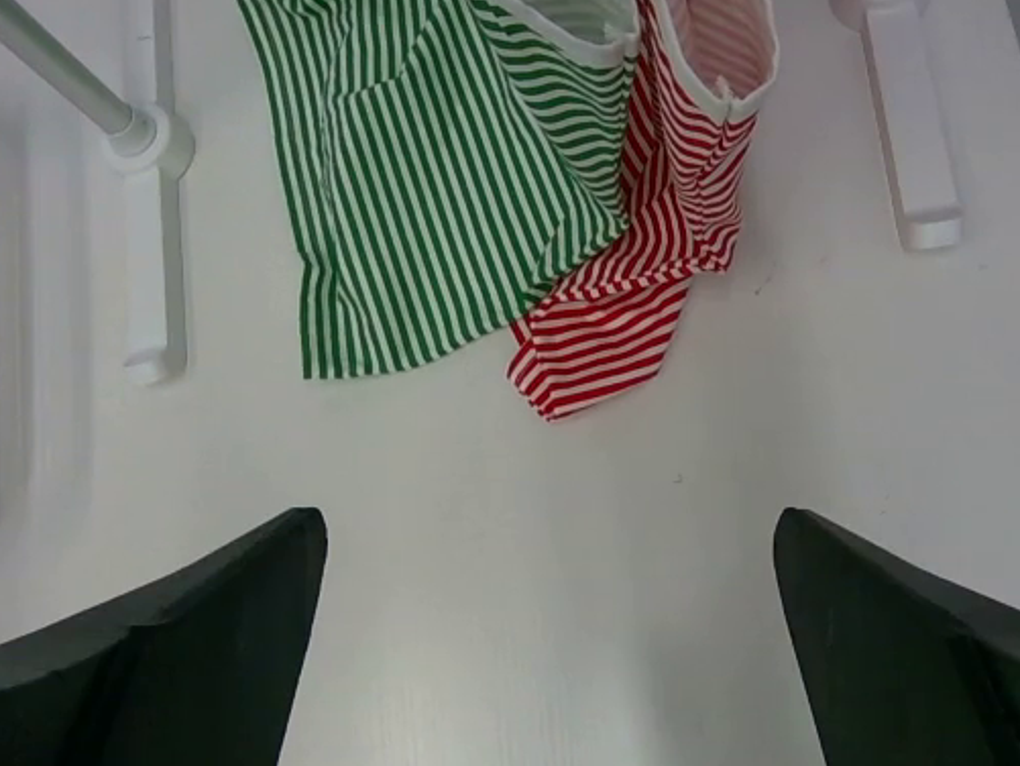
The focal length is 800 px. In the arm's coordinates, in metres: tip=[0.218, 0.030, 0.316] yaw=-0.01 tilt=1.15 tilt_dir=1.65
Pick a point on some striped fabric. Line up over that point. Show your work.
Striped fabric: at (599, 335)
Spot straight below the gripper: (666, 603)
Offset right in the picture ≈ -0.031 m
Offset up in the picture ≈ 0.152 m
Picture right, in the arm's axes = (cos(yaw), sin(yaw)) = (cos(-0.01), sin(-0.01)) = (1.000, -0.010)
Picture up, in the arm's axes = (-sin(yaw), cos(yaw)) = (0.010, 1.000)
Move = offset right · picture right + offset up · picture up = -0.031 · (1.000, -0.010) + 0.152 · (0.010, 1.000) = (-0.029, 0.152) m
Goal = tip + move = (0.218, 0.030) + (-0.029, 0.152) = (0.189, 0.182) m
Length of the move = √((-0.029)² + 0.152²) = 0.155 m
Lined up already (within 0.02 m)? 0.155 ≥ 0.02, so no
